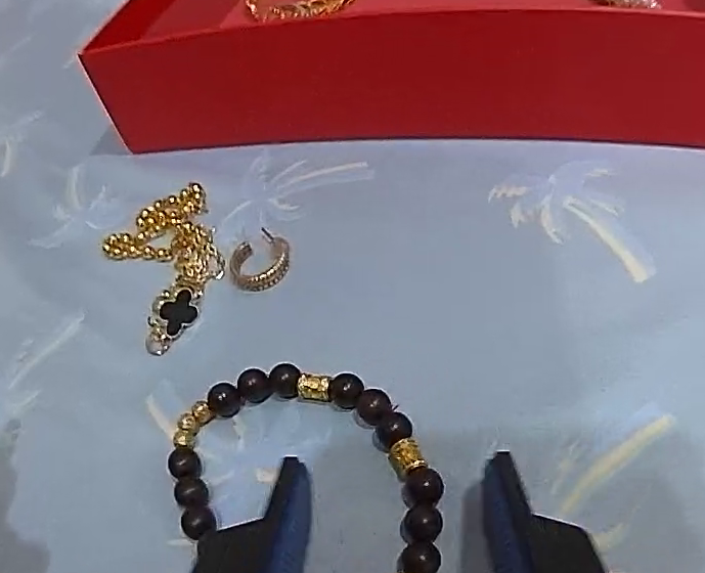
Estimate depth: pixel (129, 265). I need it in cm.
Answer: 19.6 centimeters.
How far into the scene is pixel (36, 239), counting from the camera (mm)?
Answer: 217 millimeters.
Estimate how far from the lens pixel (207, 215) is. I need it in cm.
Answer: 20.3 centimeters.
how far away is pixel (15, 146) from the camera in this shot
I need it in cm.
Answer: 27.1 centimeters.
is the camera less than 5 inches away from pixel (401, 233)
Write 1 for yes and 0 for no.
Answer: 0
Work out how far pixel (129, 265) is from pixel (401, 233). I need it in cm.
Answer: 8.8 centimeters.
